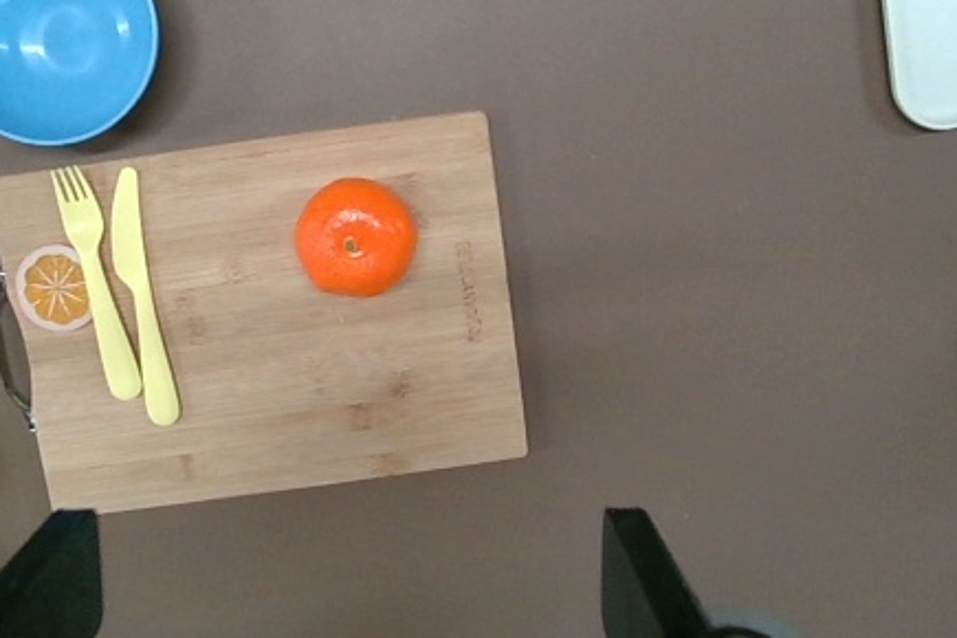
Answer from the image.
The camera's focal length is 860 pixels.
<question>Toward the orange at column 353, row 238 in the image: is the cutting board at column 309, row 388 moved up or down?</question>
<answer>Up.</answer>
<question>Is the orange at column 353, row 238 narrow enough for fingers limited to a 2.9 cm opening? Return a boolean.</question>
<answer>False</answer>
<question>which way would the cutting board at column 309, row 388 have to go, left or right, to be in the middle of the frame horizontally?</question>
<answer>Right.</answer>
